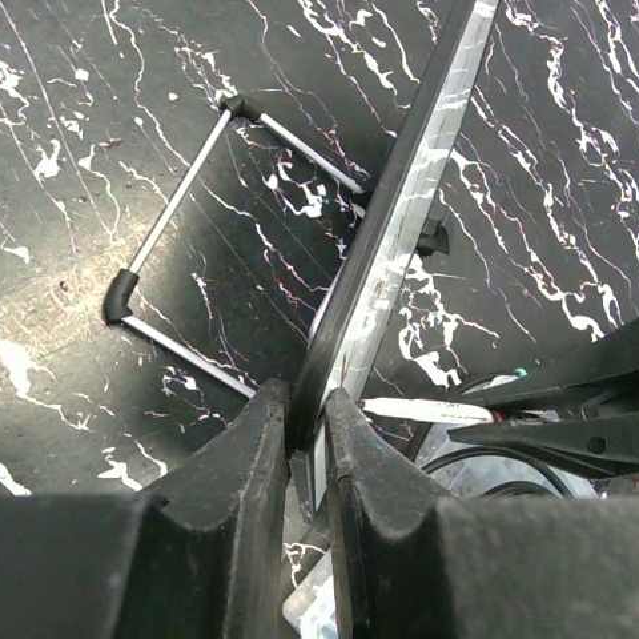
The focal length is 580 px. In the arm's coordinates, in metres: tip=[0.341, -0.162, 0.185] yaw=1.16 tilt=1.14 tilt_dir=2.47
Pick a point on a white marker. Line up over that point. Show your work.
White marker: at (430, 412)
Where the gripper would land: (146, 413)
Gap right in the image ≈ 0.123 m
Gap up in the image ≈ 0.001 m
Image right, in the arm's axes = (cos(yaw), sin(yaw)) = (cos(1.16), sin(1.16)) = (0.399, 0.917)
Image up, in the arm's axes = (-sin(yaw), cos(yaw)) = (-0.917, 0.399)
Move = gap right * image right + gap up * image up = 0.123 * (0.399, 0.917) + 0.001 * (-0.917, 0.399) = (0.048, 0.113) m
New position = tip + move = (0.341, -0.162) + (0.048, 0.113) = (0.389, -0.049) m
Distance to move = sqrt(0.048^2 + 0.113^2) = 0.123 m
Already lined up (within 0.02 m)? 0.123 >= 0.02, so no
